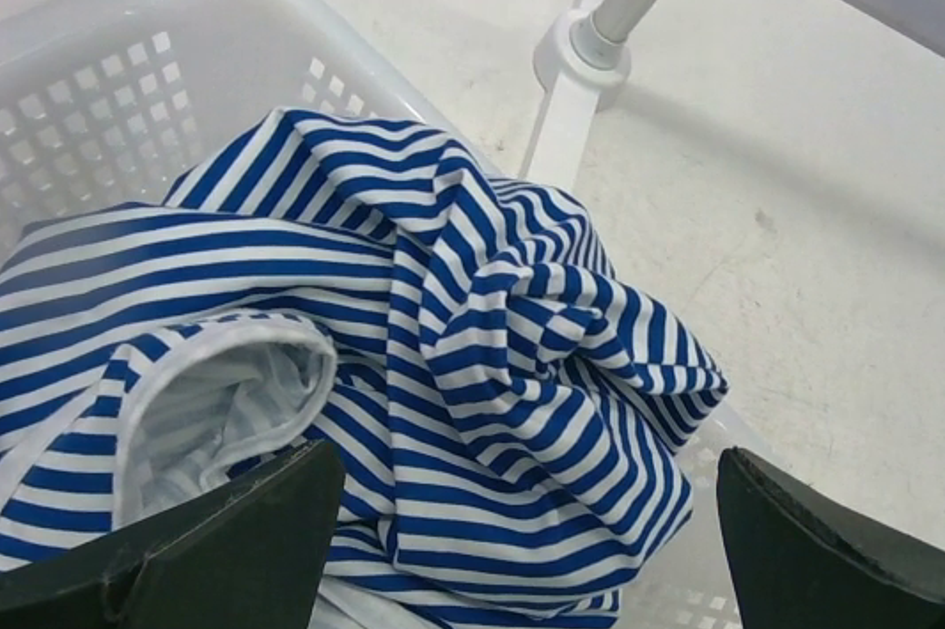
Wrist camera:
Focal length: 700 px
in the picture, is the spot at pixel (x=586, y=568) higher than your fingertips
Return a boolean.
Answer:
False.
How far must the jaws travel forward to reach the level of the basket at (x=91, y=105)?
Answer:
Roughly 15.4 cm.
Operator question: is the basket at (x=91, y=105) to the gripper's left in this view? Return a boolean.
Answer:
True
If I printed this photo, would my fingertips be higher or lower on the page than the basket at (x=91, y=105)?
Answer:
Lower.
